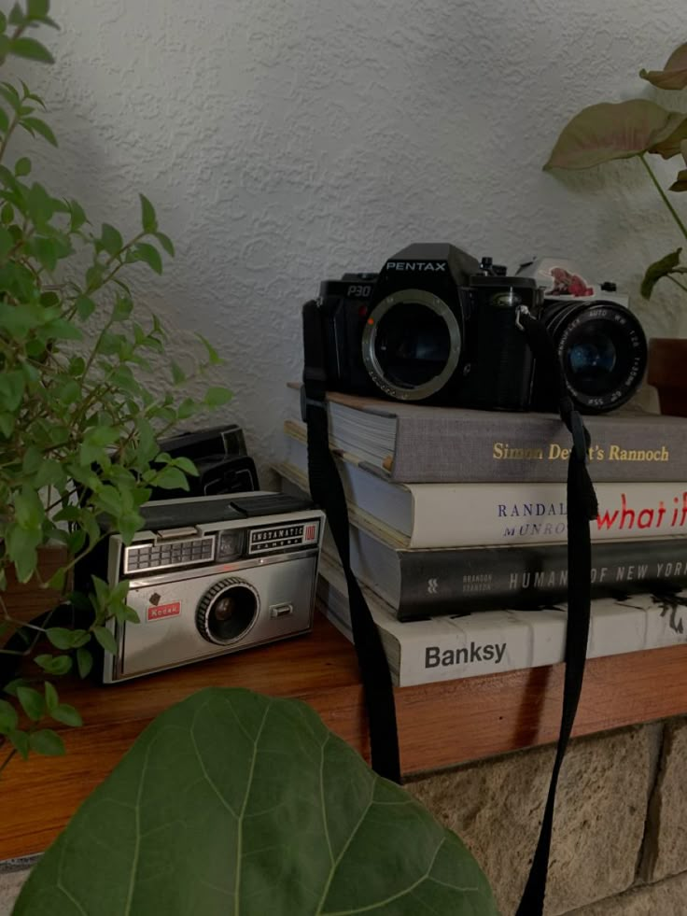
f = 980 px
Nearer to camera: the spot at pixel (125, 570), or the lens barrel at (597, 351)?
The spot at pixel (125, 570)

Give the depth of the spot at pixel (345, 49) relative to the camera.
610 mm

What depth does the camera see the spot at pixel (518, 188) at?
674 mm

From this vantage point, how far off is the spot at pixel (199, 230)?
589 mm

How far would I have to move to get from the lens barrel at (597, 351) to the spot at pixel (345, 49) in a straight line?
250 mm

